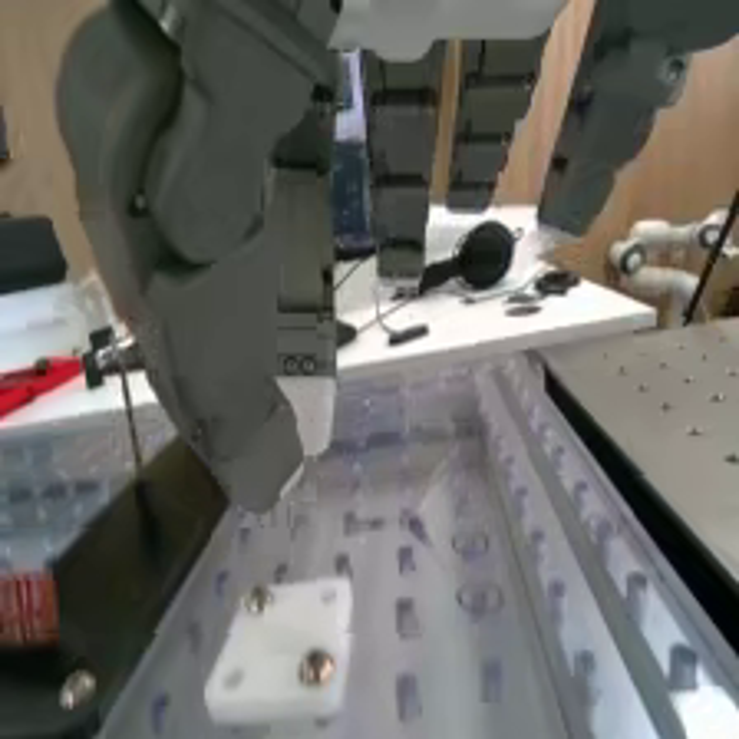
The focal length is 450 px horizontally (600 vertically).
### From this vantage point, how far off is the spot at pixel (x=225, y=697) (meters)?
Looks like 0.13m.

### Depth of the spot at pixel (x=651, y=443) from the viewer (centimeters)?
Roughly 21cm.

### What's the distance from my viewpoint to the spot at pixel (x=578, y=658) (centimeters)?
It's roughly 12cm from the lens.

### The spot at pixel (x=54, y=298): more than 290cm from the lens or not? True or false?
False

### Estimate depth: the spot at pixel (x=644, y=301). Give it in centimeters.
Roughly 241cm from the viewpoint.

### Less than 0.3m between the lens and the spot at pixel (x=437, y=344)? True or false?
False

